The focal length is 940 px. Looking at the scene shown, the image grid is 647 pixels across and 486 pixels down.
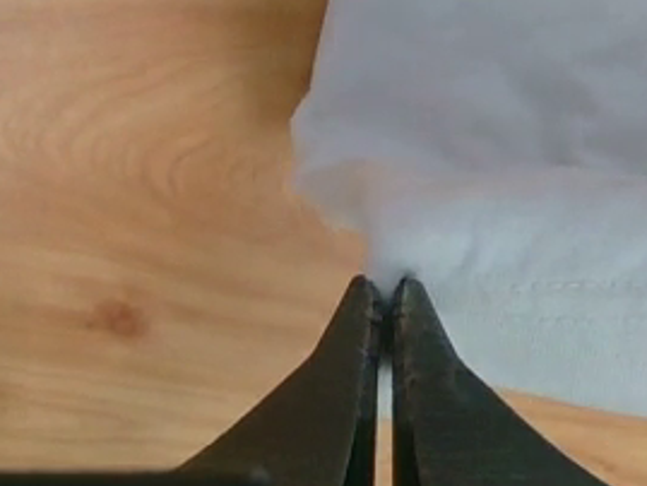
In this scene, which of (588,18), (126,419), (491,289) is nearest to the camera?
(491,289)

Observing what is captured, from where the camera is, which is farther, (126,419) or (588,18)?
(126,419)

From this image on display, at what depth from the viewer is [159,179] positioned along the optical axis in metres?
0.265

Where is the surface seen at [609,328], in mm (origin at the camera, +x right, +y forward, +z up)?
(49, 160, -15)

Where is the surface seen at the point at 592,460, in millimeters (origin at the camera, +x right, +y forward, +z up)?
(94, 326, -76)

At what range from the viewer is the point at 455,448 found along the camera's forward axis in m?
0.085

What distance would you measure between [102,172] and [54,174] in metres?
0.013

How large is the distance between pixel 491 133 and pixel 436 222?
124 mm

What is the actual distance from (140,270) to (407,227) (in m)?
0.149

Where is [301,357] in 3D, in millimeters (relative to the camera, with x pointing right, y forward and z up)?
(-6, 294, -35)

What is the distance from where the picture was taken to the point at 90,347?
28.2 centimetres

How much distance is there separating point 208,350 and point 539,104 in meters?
0.122

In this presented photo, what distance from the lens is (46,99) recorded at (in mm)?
252

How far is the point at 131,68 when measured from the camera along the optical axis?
9.94 inches

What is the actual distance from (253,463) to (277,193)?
193 millimetres

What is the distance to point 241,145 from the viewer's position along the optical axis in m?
0.265

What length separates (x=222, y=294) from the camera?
0.282 m

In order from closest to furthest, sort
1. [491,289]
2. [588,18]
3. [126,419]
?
[491,289] < [588,18] < [126,419]

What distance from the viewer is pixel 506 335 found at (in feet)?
0.508

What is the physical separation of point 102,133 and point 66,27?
30 millimetres

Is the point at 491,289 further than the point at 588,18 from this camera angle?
No

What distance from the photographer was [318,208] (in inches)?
10.41
